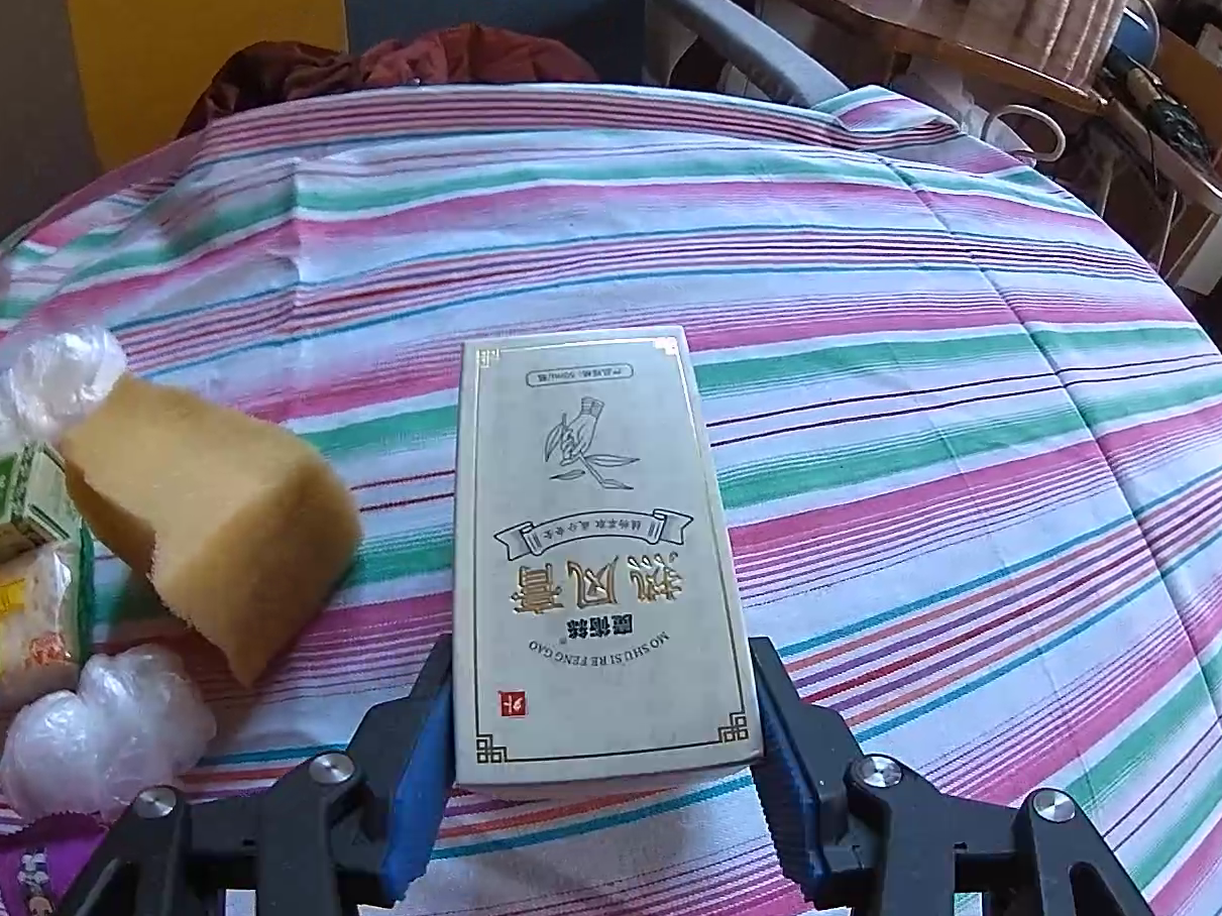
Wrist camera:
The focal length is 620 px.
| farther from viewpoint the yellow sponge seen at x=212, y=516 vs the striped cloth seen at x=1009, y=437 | striped cloth |
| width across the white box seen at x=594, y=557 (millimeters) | 54 |
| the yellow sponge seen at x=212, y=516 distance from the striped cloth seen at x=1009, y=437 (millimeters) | 273 |
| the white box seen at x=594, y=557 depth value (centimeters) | 12 |
